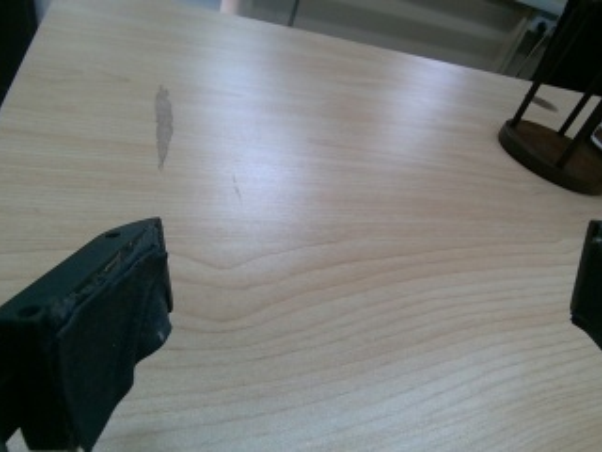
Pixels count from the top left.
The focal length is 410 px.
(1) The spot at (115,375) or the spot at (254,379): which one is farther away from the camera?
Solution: Probably the spot at (254,379).
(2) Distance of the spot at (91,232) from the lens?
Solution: 6.5in or so.
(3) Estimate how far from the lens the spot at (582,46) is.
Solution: Its depth is about 54.1in.
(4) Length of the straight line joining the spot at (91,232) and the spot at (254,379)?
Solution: Somewhere around 3.4in.
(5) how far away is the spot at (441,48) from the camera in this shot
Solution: Close to 66.9in.
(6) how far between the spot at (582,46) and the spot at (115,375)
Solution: Roughly 70.4in.
